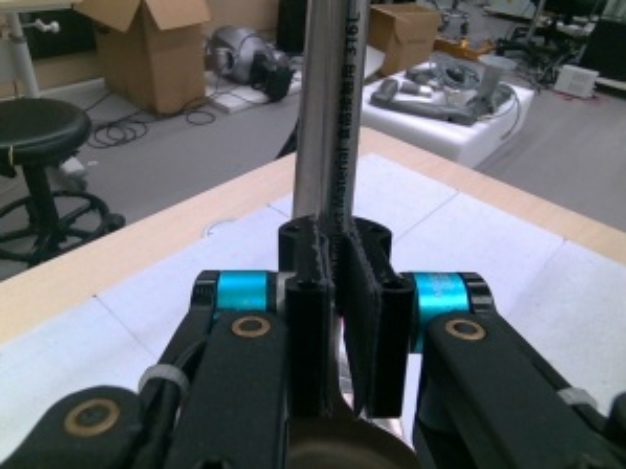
<question>Do you think the surface at [208, 371] or the surface at [442, 313] is closer to the camera?</question>
<answer>The surface at [208, 371] is closest.</answer>
<question>How much more distant from the viewpoint is the surface at [149, 135] than the surface at [105, 210]?</question>
<answer>It's 0.62 m deeper.</answer>
<question>Depth estimate for the surface at [197, 45], please.</question>
<answer>2.11 m or so.</answer>
<question>Given 5 m, is the surface at [59, 84] nearer the camera than that? Reply YES or NO.</question>
<answer>YES</answer>
<question>What's the z-distance of the surface at [359, 344] from the camera?</question>
<answer>0.09 m.</answer>
